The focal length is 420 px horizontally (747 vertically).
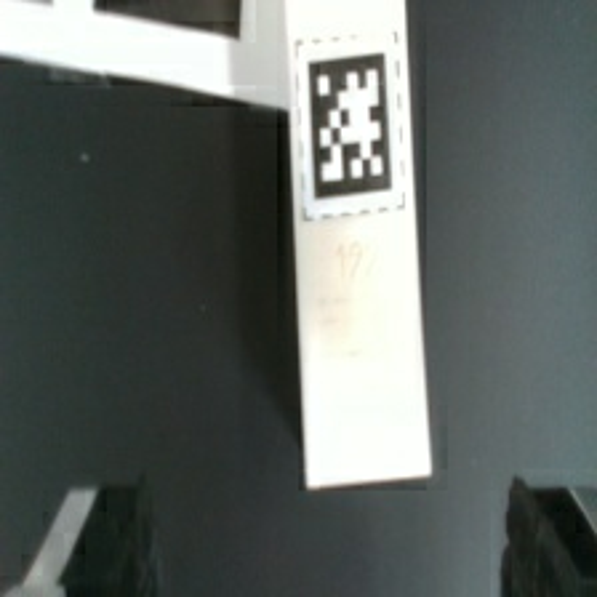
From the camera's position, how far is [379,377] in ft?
0.339

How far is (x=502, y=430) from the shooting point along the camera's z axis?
133 mm

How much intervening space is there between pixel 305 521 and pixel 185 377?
0.148 feet

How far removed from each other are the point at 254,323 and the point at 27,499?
2.98 inches

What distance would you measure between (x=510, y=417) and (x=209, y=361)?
9.6 centimetres

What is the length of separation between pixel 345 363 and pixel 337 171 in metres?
0.027

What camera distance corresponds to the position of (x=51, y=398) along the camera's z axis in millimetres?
131

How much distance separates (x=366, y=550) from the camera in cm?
13.1

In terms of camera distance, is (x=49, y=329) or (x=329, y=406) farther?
(x=49, y=329)

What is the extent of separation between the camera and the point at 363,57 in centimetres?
10.7

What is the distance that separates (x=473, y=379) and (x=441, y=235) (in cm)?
2.8

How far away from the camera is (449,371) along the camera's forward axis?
0.439 ft

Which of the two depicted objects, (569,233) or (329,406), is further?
(569,233)

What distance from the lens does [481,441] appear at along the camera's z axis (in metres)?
0.133

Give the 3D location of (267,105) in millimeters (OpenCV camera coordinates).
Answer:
(-11, -34, 136)

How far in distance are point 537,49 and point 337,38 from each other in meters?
0.075

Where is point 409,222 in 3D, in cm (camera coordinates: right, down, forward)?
(2.7, -1.0, 10.6)

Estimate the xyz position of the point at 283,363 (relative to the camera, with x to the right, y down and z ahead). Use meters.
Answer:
(-0.006, 0.012, 0.133)

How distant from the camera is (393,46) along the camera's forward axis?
0.108 meters

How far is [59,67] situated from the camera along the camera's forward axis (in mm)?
136

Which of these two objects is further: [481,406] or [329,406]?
[481,406]
